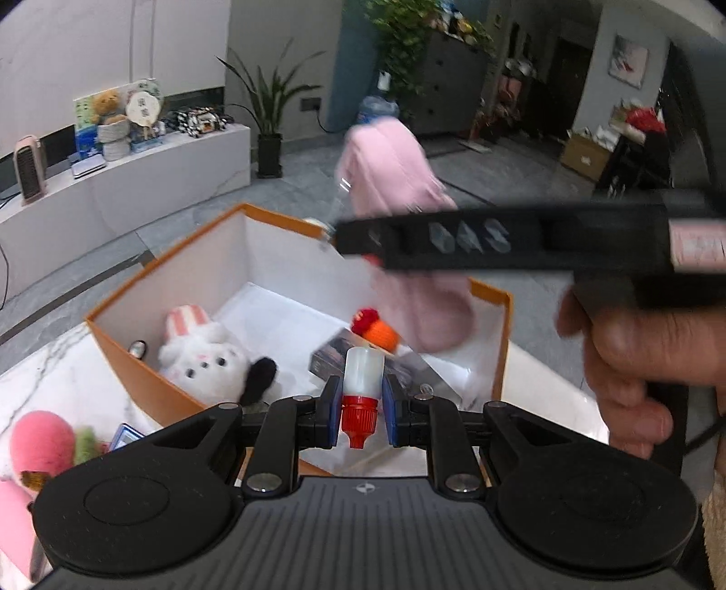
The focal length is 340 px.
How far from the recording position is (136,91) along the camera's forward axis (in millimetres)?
970

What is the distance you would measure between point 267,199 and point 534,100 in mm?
4919

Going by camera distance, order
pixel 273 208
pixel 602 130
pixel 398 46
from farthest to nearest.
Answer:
pixel 602 130 → pixel 398 46 → pixel 273 208

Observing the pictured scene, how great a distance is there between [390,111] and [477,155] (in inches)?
43.78

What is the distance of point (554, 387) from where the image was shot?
36.2 centimetres

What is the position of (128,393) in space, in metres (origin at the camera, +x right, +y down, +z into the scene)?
(-0.220, 0.084, 0.251)

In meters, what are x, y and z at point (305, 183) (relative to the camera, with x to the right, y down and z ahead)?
(-0.304, -0.609, 1.640)

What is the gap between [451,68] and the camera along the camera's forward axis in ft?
6.984

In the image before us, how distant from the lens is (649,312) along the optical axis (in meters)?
0.079

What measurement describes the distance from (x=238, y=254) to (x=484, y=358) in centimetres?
28.7

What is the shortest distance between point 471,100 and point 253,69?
2114 mm

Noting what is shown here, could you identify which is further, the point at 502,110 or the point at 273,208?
the point at 502,110

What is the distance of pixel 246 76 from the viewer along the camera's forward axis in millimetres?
1347

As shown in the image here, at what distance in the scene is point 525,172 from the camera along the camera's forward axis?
8.466 feet

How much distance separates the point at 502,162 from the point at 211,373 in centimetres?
304.4

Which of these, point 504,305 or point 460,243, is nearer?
point 460,243

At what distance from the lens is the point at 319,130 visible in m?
2.034

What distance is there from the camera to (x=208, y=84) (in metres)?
1.262

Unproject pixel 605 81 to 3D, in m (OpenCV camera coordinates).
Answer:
(2.820, -2.590, 2.550)

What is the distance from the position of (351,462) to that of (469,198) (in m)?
1.828

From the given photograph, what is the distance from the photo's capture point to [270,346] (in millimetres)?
349

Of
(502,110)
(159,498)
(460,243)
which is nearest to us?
(159,498)
